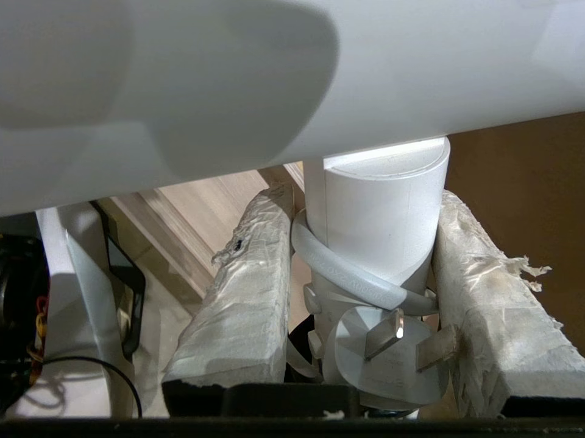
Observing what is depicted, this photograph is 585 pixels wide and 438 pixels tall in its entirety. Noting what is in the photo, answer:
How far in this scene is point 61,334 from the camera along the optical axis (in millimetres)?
633

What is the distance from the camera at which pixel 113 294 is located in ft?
2.202

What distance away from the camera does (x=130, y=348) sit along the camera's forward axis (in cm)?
68.9

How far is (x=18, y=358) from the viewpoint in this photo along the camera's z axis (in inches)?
26.33

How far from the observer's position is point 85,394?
63.4 centimetres

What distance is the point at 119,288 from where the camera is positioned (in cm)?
67.6

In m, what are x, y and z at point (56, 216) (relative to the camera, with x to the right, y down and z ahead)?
(-0.357, -0.003, 0.627)

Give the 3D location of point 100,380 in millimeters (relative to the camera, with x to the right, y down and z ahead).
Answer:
(-300, 255, 639)

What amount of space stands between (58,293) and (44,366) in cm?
11.4

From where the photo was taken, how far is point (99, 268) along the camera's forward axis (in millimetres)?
654

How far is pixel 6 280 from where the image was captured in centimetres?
65.2

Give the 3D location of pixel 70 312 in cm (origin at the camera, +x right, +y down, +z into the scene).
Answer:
(-34.2, 14.5, 63.4)

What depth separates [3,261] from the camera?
0.654 m
